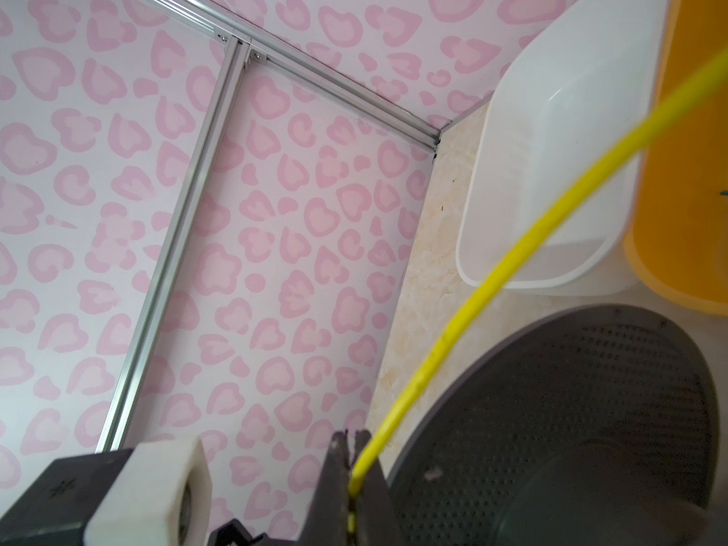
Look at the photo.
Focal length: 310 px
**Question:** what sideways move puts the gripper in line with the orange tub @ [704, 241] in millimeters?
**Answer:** right: 223 mm

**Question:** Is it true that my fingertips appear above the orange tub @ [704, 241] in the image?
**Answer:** no

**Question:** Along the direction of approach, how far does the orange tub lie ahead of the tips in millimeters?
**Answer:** 114 mm

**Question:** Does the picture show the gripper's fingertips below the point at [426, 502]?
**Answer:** no

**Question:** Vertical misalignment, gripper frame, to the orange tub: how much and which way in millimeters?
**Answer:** up: 20 mm

